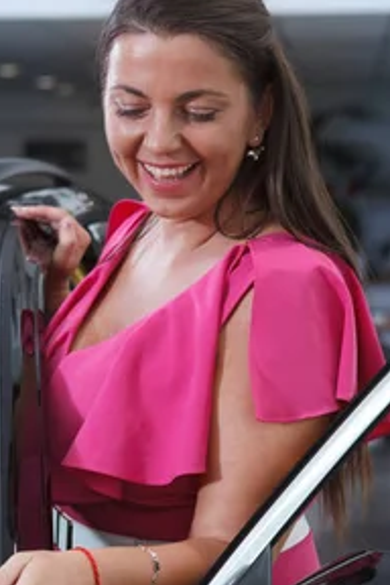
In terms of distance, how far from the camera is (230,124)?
1608mm

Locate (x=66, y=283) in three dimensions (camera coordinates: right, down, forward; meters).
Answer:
(-0.16, -0.01, 1.93)

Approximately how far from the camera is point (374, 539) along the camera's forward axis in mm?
6180

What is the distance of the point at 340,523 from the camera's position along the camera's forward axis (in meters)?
1.72

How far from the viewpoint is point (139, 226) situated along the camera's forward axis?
1.82 meters

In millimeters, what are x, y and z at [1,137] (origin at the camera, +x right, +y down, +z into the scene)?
(-2632, -2101, 21662)

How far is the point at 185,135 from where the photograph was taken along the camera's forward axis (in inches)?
62.8

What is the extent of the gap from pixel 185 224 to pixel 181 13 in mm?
226

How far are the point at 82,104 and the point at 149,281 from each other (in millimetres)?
19827

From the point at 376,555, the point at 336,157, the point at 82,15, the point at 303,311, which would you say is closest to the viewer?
the point at 376,555

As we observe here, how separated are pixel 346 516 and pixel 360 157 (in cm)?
1904

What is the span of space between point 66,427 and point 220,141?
33 cm

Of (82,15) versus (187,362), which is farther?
(82,15)

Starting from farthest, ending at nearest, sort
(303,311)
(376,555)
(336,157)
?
(336,157)
(303,311)
(376,555)

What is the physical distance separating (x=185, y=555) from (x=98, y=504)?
0.72 feet

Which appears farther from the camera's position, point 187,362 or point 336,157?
point 336,157

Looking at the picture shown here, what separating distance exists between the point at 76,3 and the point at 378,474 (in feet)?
20.5

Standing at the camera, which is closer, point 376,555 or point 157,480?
point 376,555

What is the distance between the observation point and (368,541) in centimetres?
613

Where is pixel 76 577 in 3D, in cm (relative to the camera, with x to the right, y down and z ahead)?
(-10, 23, 127)

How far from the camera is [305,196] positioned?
65.5 inches

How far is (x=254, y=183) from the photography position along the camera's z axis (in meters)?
1.68

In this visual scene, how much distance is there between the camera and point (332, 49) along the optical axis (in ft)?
52.7
